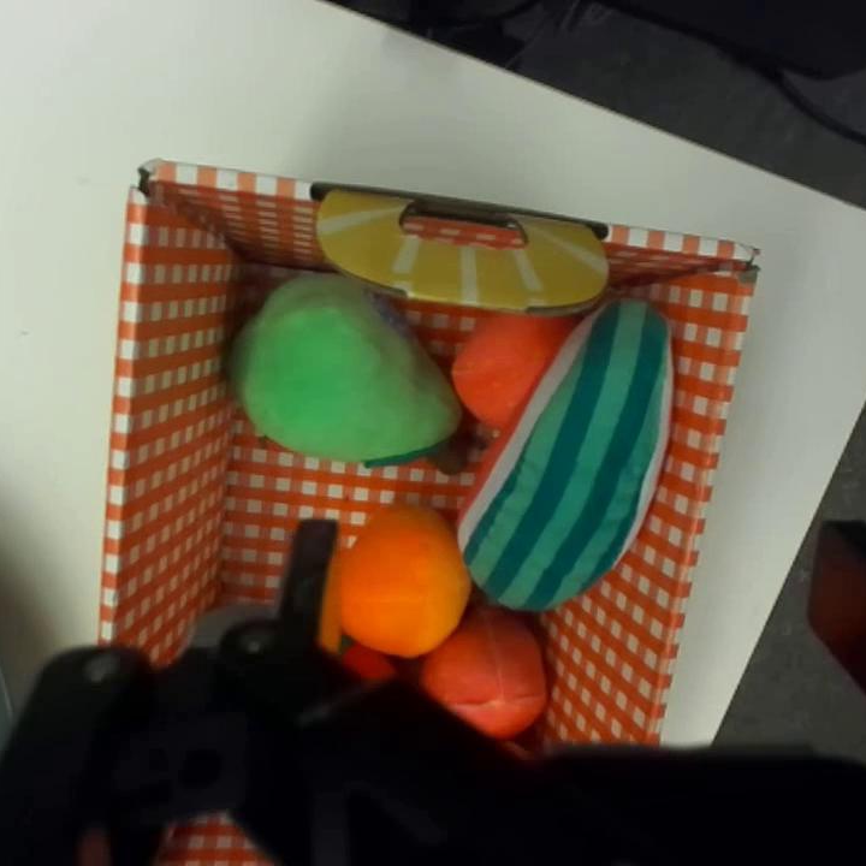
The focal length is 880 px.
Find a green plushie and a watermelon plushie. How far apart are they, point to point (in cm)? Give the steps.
Green plushie: at (339, 374), depth ~ 28.8 cm
Watermelon plushie: at (579, 450), depth ~ 26.7 cm
Offset in the image plane ~ 7.8 cm
Depth offset = 28.8 - 26.7 = 2.1 cm
Distance = sqrt(offset in the image plane**2 + depth offset**2) = sqrt(7.8**2 + 2.1**2) = 8.1 cm
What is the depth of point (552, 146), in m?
0.34
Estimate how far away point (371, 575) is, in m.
0.33
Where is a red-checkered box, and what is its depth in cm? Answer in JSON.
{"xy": [167, 409], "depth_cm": 27.8}
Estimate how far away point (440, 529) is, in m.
0.34
